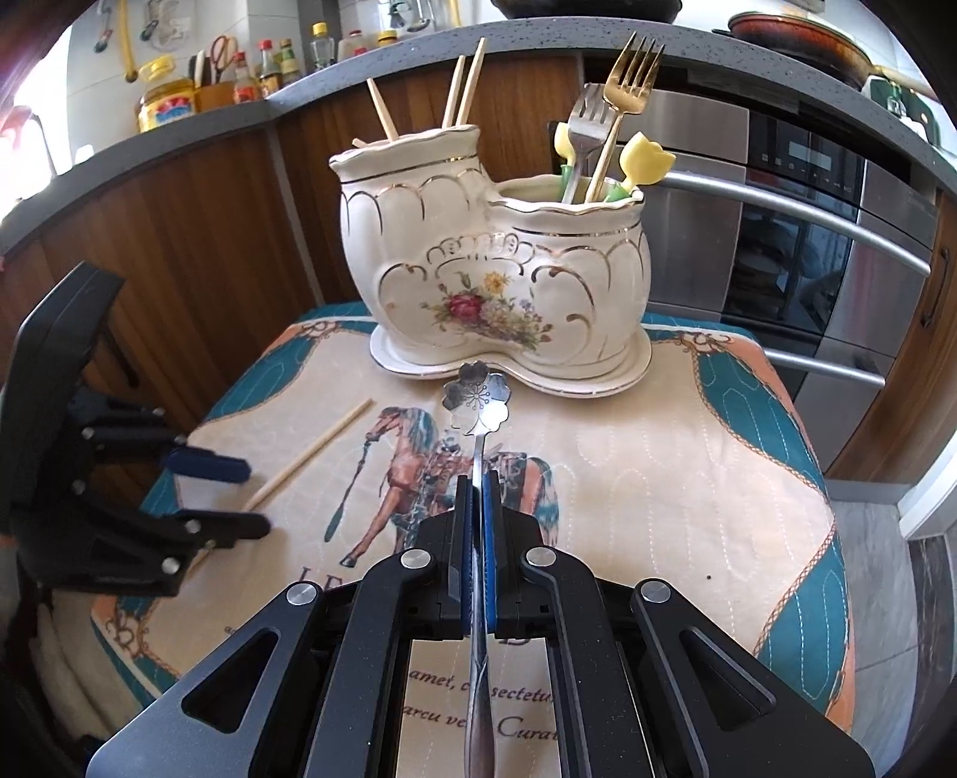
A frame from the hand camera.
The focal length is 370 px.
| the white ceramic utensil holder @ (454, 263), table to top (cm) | 14.4 |
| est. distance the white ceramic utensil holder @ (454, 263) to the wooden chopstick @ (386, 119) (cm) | 12.2 |
